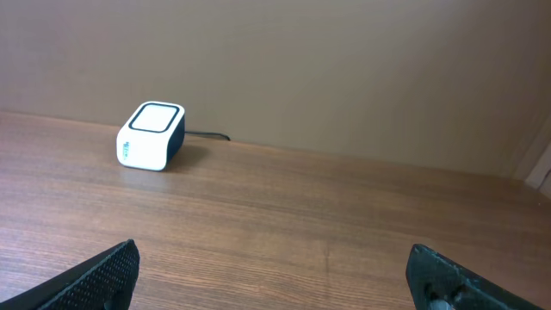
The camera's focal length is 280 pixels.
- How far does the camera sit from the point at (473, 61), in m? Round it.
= 0.53
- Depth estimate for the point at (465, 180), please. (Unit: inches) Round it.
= 23
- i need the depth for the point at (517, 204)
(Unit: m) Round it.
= 0.52
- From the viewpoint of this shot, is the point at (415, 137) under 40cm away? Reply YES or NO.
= NO
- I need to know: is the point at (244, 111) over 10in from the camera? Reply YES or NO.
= YES
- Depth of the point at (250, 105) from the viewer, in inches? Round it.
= 24
